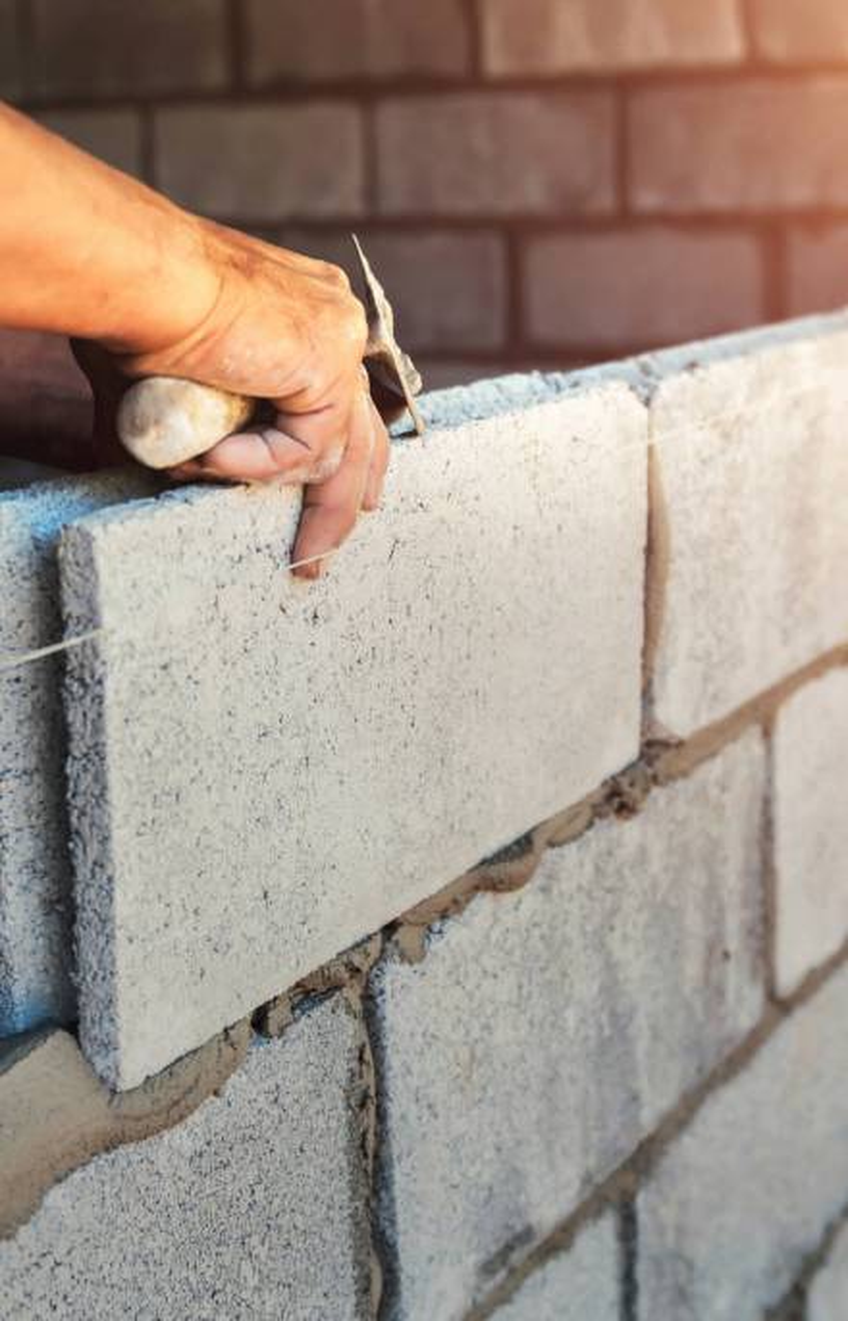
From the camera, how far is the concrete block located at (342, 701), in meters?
1.382
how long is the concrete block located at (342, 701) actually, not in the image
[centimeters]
38.0
